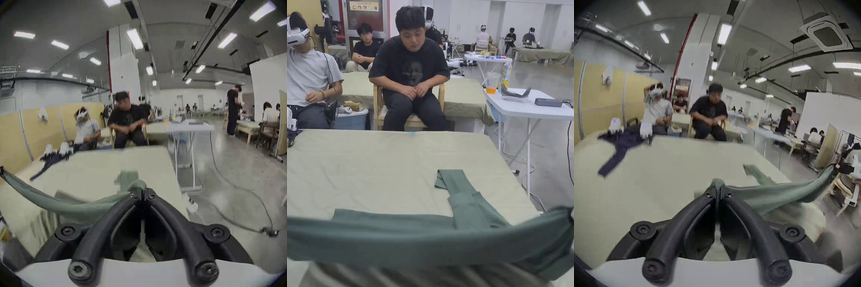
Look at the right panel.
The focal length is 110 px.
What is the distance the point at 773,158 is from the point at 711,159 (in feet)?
6.816

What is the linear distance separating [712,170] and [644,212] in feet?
1.401

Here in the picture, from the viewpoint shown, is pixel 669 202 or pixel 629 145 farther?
pixel 629 145

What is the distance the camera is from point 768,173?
0.728 meters

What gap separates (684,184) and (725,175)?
24.6 centimetres

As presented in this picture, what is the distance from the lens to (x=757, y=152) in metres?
1.050

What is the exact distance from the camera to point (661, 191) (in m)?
0.380

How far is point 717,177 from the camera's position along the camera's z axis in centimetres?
57.4

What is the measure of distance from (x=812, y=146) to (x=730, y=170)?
326.1cm

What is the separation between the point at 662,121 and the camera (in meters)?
1.214

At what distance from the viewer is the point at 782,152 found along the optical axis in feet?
9.130

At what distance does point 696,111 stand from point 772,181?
121.5 centimetres

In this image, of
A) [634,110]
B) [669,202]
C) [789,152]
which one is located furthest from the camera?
[789,152]

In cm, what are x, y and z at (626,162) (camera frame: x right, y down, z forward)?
(-52.8, 10.9, 45.9)

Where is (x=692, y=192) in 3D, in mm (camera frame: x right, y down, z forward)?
(-111, 215, 429)

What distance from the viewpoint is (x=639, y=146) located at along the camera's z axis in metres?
0.648

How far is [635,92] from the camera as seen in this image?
66.03 inches

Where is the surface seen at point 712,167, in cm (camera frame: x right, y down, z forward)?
(-3.2, 15.0, 64.2)

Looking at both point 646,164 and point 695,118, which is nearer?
point 646,164

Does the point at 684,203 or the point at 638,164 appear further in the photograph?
the point at 638,164

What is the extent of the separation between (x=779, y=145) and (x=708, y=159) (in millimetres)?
3502

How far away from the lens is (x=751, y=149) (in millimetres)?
1077

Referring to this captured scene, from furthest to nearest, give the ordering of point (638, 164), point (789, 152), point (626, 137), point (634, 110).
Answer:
point (789, 152)
point (634, 110)
point (626, 137)
point (638, 164)
